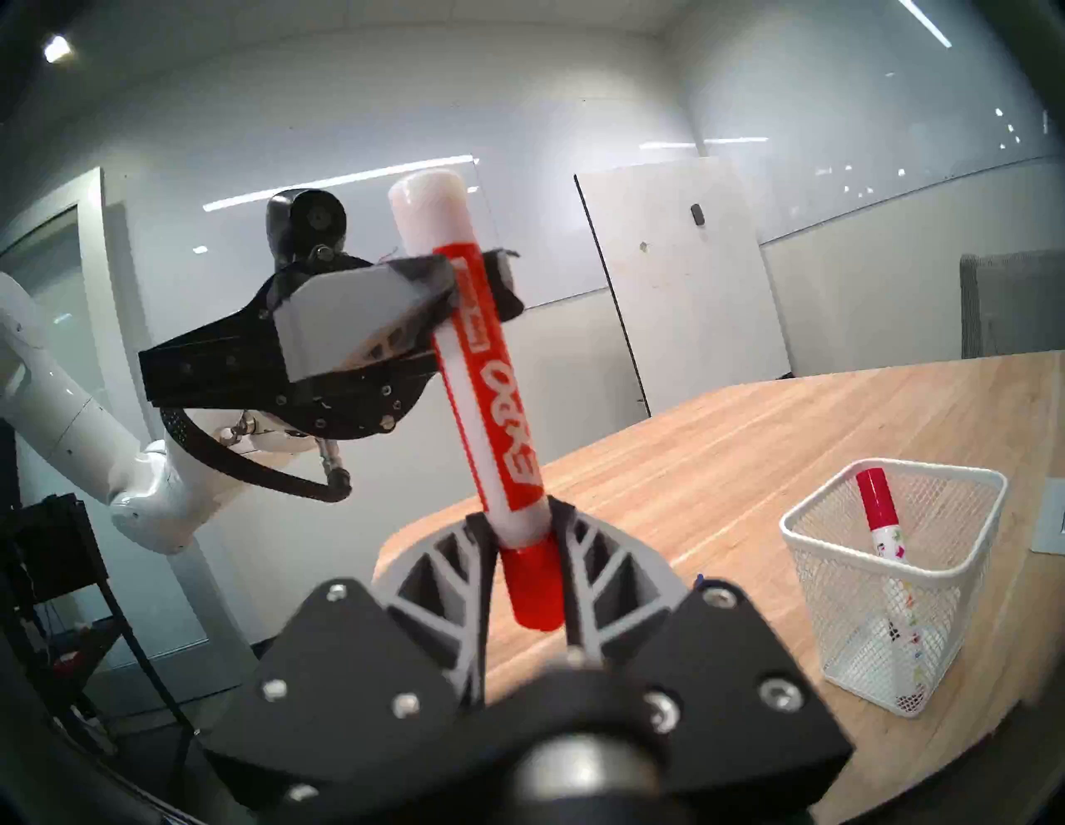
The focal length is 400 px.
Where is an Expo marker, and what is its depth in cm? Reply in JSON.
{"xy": [496, 392], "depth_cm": 9.5}
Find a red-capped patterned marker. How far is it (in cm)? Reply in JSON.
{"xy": [883, 517], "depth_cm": 19.5}
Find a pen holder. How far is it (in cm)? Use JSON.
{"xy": [900, 565], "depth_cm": 13.3}
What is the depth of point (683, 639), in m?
0.061
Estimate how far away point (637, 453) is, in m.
0.750
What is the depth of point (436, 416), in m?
1.995
